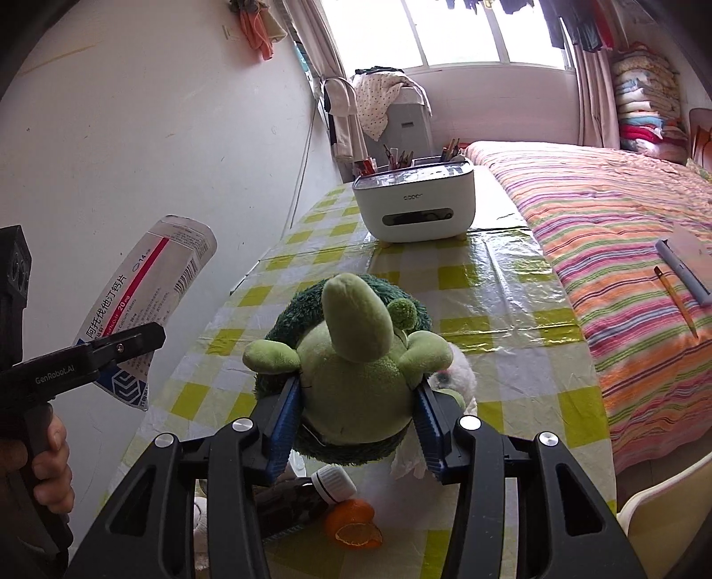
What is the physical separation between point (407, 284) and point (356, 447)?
0.935 ft

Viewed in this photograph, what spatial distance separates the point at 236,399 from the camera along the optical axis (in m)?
0.293

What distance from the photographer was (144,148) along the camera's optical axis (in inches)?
17.41

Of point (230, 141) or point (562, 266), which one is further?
point (230, 141)

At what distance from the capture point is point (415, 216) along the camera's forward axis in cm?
41.1

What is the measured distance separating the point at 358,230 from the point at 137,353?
50.8 cm

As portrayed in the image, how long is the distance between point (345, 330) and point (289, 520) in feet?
0.530

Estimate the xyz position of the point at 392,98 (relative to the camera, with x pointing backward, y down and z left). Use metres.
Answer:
(-1.541, -1.462, -0.259)

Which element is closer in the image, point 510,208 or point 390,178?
point 390,178

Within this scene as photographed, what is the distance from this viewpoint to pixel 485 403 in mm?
212

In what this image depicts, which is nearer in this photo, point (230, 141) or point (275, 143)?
point (230, 141)

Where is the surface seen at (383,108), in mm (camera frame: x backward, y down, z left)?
(-1588, -1392, -196)

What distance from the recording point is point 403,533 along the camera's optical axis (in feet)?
0.476

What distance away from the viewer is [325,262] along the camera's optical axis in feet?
1.629

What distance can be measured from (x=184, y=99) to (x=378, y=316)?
0.901m

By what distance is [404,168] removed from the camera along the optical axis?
0.469 metres

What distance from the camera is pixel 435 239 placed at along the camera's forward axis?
44.4cm

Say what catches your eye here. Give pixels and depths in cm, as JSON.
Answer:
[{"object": "white organizer box", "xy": [416, 209], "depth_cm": 39.9}, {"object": "brown bottle", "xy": [307, 493], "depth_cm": 15.9}, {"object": "orange peel", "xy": [353, 526], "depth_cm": 13.8}, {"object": "green plush turtle", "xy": [357, 369], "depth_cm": 9.8}, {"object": "crumpled tissue", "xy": [458, 378], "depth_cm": 17.2}]
